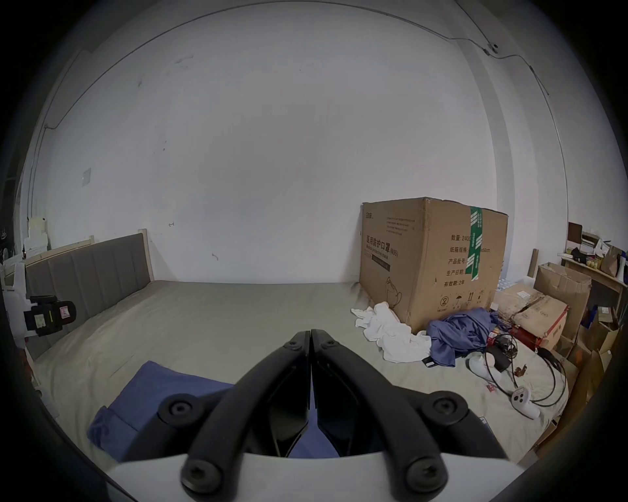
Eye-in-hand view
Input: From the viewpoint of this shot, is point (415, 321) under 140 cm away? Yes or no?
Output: yes
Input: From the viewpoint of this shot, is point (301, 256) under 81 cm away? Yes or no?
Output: no
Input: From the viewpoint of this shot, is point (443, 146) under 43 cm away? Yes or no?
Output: no
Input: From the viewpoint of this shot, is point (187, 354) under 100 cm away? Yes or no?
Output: yes
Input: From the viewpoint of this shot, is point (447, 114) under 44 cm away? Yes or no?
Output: no
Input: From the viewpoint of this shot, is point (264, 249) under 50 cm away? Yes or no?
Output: no
